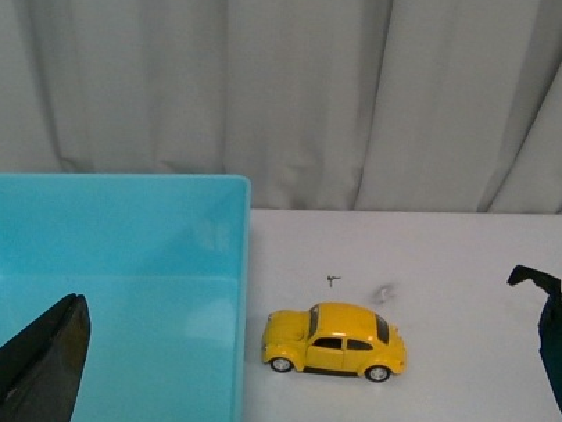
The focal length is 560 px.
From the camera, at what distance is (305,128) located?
1.709ft

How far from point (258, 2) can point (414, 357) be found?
305mm

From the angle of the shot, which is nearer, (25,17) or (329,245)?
(25,17)

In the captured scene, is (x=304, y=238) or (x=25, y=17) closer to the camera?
(x=25, y=17)

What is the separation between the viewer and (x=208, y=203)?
451mm

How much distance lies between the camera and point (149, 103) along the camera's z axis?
499mm

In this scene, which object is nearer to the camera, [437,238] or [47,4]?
[47,4]

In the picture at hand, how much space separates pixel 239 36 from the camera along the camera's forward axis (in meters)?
0.458

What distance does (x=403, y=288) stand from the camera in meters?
0.500

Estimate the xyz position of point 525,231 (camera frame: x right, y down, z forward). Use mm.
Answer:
(250, 20, 581)

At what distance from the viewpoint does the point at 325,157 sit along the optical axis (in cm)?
54.5

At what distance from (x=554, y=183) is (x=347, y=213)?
21.3 centimetres

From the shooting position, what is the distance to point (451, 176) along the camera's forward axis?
0.564 m

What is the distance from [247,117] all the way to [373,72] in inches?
4.77

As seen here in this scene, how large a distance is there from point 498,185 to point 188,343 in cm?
35.9

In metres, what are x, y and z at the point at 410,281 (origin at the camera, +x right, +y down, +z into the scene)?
(0.115, 0.062, 0.507)

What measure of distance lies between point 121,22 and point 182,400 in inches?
11.84

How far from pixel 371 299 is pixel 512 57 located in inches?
9.48

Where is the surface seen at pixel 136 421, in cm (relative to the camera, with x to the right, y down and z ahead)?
(-9.6, 14.0, 37.1)

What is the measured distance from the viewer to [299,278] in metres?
0.503

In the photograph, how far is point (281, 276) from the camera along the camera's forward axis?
50.3 centimetres
